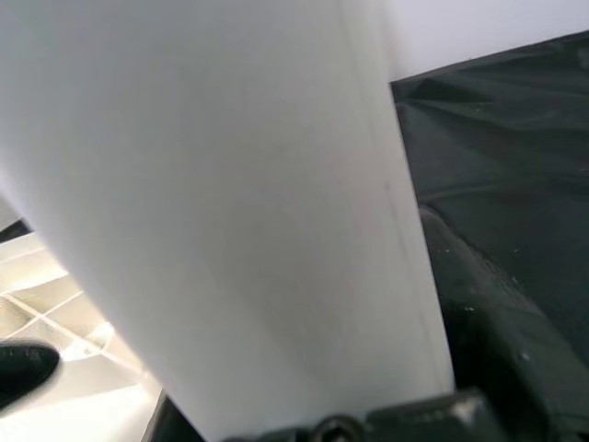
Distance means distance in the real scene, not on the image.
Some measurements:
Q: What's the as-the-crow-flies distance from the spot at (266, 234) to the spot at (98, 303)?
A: Roughly 32 millimetres in a straight line.
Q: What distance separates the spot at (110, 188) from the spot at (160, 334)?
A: My estimate is 26 millimetres.
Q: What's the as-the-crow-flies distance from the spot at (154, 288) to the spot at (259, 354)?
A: Around 21 millimetres.
